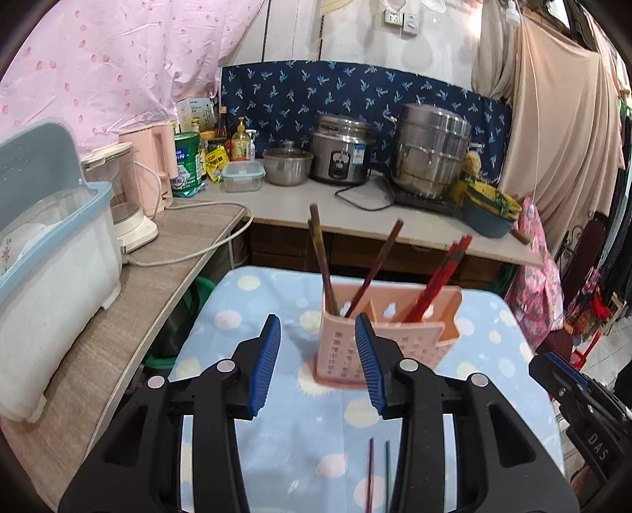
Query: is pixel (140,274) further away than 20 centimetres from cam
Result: Yep.
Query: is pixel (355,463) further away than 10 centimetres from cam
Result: Yep.
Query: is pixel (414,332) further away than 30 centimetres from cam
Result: Nope.
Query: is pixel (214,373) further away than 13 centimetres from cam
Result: Nope.
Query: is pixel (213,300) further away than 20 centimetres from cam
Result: Yep.
